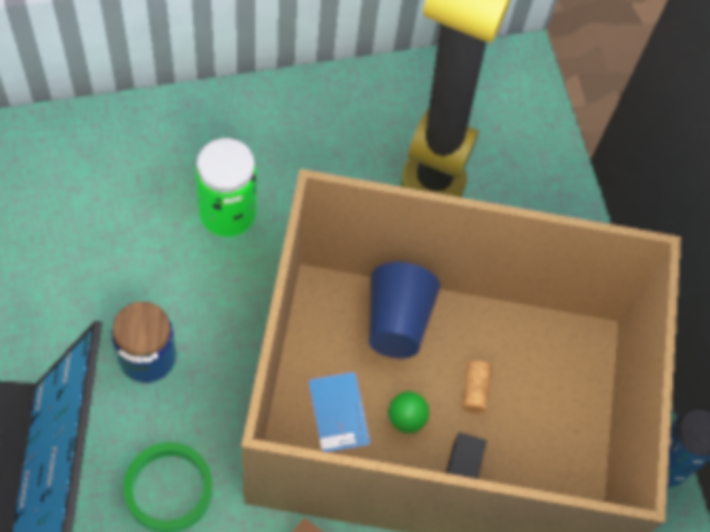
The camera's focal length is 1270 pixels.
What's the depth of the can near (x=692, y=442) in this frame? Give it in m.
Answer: I'd say 1.32m.
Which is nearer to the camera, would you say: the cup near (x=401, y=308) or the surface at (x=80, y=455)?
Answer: It looks like the surface at (x=80, y=455) is nearer.
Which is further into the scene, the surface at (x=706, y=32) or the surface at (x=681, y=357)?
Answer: Farther: the surface at (x=681, y=357)
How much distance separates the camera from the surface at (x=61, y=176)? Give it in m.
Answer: I'd estimate 1.54m.
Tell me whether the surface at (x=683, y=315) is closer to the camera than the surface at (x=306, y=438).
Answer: no
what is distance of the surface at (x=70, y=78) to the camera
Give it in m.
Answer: Its depth is about 1.58m.
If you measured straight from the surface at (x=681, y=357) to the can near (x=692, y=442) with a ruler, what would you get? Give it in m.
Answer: About 0.57m, straight-line.
